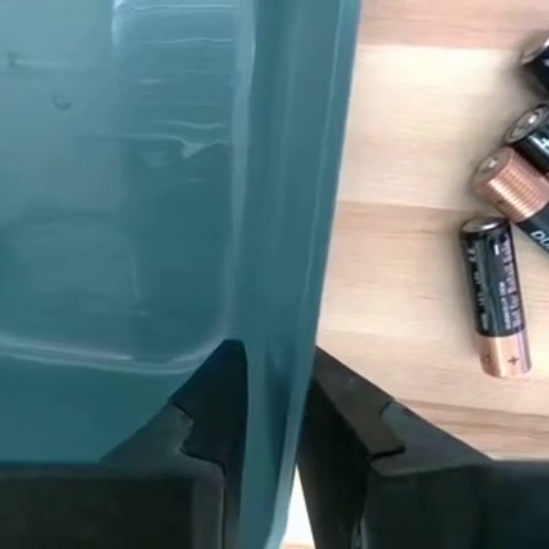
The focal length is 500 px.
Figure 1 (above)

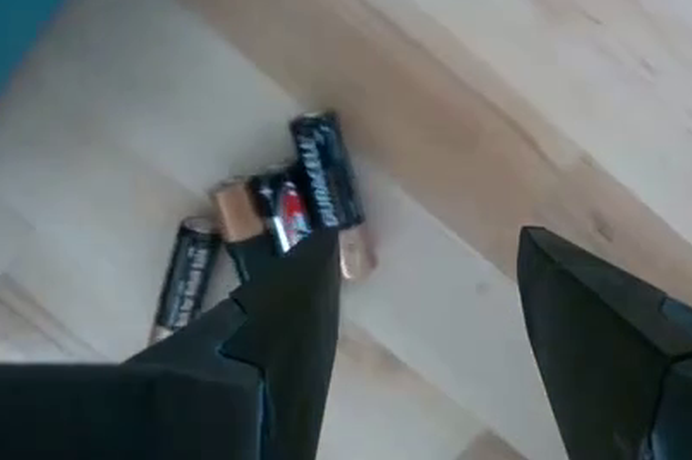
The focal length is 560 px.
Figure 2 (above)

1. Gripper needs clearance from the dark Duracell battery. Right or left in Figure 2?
right
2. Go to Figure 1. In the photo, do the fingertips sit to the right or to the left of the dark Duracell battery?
left
